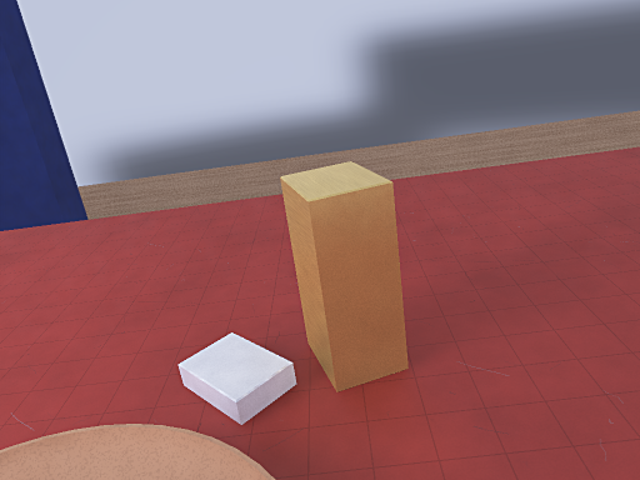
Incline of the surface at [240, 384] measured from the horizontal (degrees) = 0
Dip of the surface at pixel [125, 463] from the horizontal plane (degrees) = 31
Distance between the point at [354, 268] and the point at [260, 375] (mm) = 79
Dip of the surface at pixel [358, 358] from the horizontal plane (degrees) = 90
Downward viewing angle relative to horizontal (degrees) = 22
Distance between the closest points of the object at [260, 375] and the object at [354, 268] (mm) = 18
